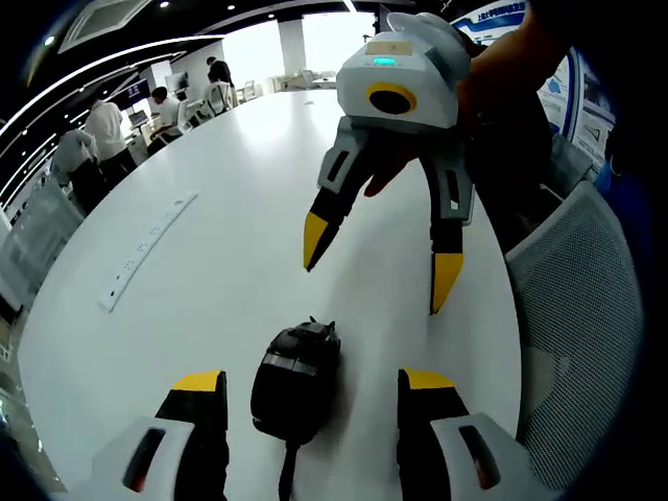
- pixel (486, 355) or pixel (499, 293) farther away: pixel (499, 293)
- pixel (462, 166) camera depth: 11.9 cm
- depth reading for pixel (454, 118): 8.5 cm
